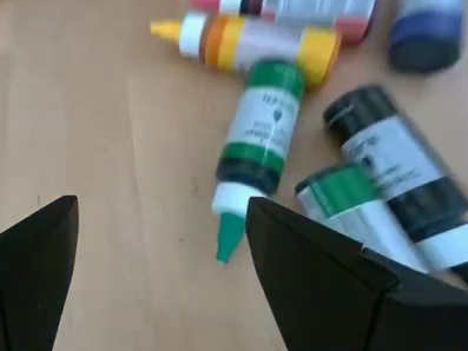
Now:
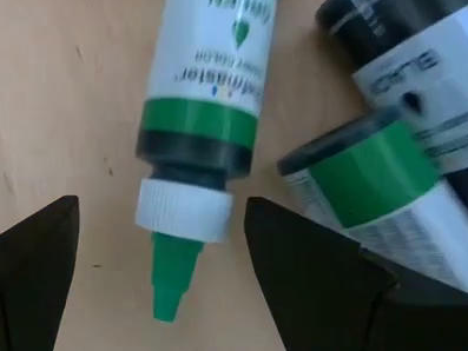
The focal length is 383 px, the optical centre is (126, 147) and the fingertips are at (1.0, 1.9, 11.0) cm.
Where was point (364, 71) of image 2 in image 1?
[345, 145]
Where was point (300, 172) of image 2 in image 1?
[304, 189]
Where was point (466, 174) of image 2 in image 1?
[396, 199]
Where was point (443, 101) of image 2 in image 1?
[382, 161]
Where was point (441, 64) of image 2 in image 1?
[380, 142]
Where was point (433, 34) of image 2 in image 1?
[376, 127]
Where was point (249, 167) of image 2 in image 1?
[277, 187]
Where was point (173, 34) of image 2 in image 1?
[242, 111]
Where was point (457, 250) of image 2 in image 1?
[384, 231]
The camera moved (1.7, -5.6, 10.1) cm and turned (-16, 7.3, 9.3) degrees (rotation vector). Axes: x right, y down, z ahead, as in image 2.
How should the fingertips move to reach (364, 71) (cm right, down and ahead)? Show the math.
Match in image 1: (345, 145)
Lens distortion: small
With the camera's turn undone = (345, 145) rotated by (16, -7.3, -9.3) degrees = (282, 7)
Shift in x = 282 − 364 = -82 px
Pixels from centre = 282 − 126 = 156 px
Depth = (focal length × move right − pixels from centre × move ahead) / shift = (383 × 1.7 − 156 × 10.1) / (-82) = (651.1 − 1575.6) / (-82) = -924.5 / (-82) = 11.3 cm
Right of the camera = (x − centre x) × depth / focal length = (364 − 126) × 11.3 / 383 = 7.0 cm
Down from the camera = (y − centre y) × depth / focal length = (71 − 147) × 11.3 / 383 = -2.2 cm
From the fingertips = (right, down, depth) − fingertips = (7.0, -2.2, 11.3) − (1.0, 1.9, 11.0) = (6.0, -4.1, 0.3) cm
Would closing now pinch that exact spot? no
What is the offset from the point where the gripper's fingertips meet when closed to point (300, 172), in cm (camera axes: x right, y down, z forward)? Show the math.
Match in image 1: (304, 189)
Lens distortion: small
With the camera's turn undone = (304, 189) rotated by (16, -7.3, -9.3) degrees = (246, 57)
Shift in y = 57 − 172 = -115 px
Pixels from centre = 57 − 147 = -90 px
Depth = (focal length × move down − pixels from centre × move ahead) / shift = (383 × (-5.6) − (-90) × 10.1) / (-115) = (-2144.8 − (-909)) / (-115) = -1235.8 / (-115) = 10.7 cm
Right of the camera = (x − centre x) × depth / focal length = (300 − 126) × 10.7 / 383 = 4.9 cm
Down from the camera = (y − centre y) × depth / focal length = (172 − 147) × 10.7 / 383 = 0.7 cm
From the fingertips = (right, down, depth) − fingertips = (4.9, 0.7, 10.7) − (1.0, 1.9, 11.0) = (3.9, -1.2, -0.3) cm
Would closing now pinch that exact spot? maybe
